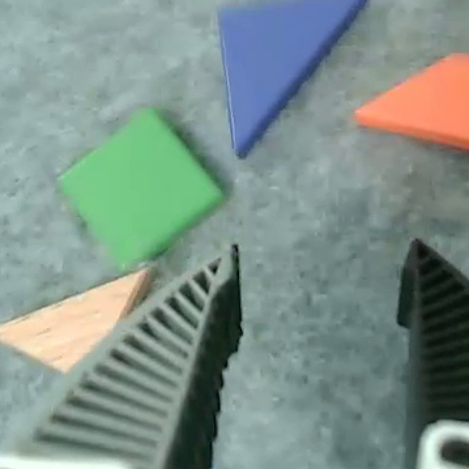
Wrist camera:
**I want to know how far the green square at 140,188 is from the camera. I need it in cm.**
That's 15.5 centimetres.

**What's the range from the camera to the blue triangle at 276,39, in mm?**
Estimated at 164 millimetres.

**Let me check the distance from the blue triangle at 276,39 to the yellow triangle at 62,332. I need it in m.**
Approximately 0.094 metres.

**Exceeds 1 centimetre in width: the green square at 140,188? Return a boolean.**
true

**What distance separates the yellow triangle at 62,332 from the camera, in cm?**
14.8 centimetres or so.

